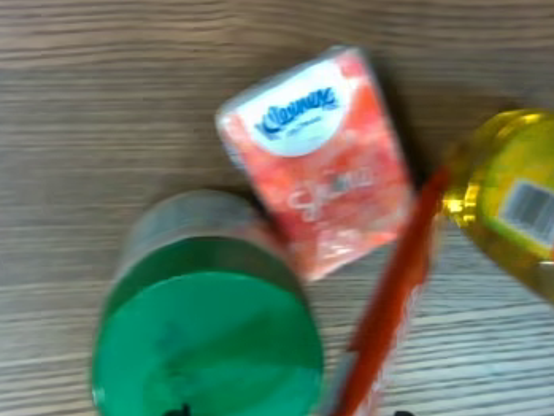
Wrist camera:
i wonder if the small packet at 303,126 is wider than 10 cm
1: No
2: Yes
1

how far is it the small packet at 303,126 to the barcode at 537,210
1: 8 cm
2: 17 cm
1

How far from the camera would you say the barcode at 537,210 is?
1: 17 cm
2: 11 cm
1

